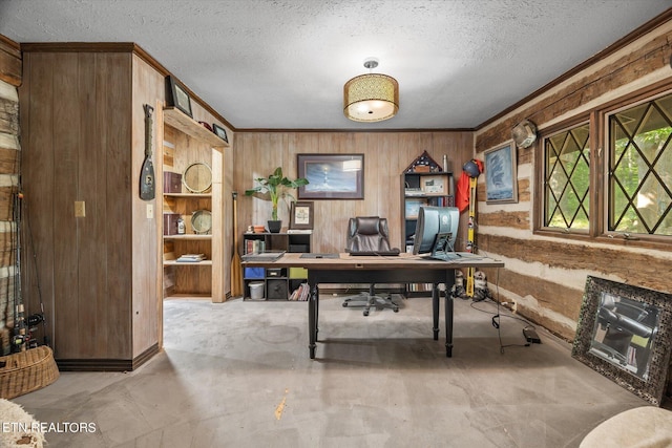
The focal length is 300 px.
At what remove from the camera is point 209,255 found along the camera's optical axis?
4.35 metres

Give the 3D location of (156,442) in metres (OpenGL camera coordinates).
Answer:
(-0.90, -1.10, -1.51)

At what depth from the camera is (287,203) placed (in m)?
4.46

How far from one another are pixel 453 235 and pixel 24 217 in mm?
3288

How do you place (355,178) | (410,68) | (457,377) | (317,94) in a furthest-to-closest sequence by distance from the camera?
(355,178), (317,94), (410,68), (457,377)

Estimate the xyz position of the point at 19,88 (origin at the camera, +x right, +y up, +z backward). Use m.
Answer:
(-2.30, 0.98, -2.18)

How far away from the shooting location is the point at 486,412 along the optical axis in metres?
1.73

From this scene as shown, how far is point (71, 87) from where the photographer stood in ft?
7.22

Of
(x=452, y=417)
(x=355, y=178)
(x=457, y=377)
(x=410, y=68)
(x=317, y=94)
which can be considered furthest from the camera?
(x=355, y=178)

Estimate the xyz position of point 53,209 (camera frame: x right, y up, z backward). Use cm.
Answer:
(-208, 11, -220)

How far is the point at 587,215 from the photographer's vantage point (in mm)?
2621

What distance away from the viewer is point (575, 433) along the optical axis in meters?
1.56

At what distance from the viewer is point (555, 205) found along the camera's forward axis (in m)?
3.01

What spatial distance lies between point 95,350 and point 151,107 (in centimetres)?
191

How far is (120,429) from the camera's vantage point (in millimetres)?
1603

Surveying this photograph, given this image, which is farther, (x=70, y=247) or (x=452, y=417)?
(x=70, y=247)

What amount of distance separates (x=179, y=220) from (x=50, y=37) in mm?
2441

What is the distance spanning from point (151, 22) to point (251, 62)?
0.73 metres

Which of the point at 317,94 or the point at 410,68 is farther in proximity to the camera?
the point at 317,94

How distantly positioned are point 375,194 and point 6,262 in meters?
3.81

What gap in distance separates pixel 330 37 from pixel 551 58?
71.5 inches

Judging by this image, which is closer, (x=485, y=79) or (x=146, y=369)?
(x=146, y=369)

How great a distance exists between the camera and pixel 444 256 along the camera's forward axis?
2.45 metres
